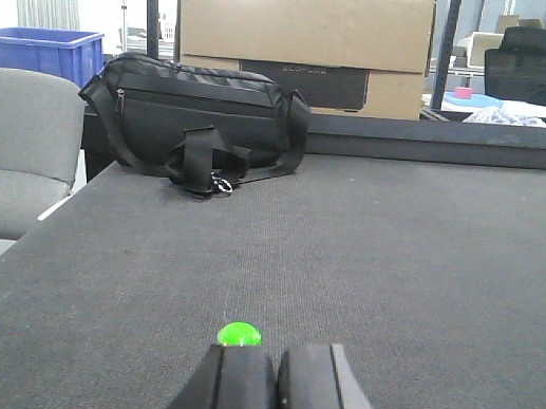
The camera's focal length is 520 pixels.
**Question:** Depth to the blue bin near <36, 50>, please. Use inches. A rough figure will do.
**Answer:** 58 in or so.

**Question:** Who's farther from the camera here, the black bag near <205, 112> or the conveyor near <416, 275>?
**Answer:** The black bag is further.

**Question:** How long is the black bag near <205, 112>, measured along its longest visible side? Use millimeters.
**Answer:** Best guess, 347 mm.

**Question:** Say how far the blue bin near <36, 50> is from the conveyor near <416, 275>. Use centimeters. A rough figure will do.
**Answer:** Roughly 135 cm.

